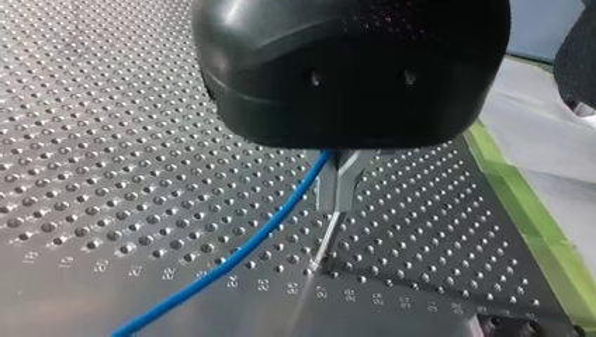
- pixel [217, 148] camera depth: 15 inches.
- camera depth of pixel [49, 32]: 19 inches.
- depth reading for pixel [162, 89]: 17 inches.
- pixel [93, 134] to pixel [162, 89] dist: 4 inches.
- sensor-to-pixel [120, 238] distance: 11 inches.
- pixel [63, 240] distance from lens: 11 inches.
